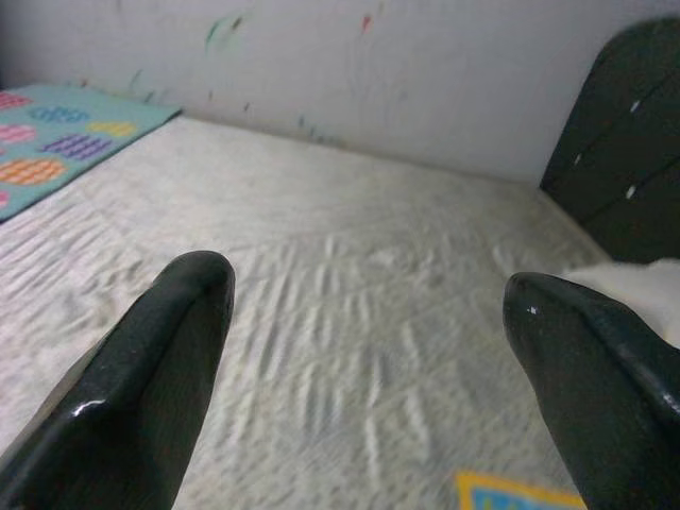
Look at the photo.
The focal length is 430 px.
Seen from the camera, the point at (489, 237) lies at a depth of 106 centimeters.
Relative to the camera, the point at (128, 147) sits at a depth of 109 centimeters.
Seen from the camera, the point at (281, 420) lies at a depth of 49 centimeters.
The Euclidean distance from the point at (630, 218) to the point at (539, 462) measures 77 centimeters.
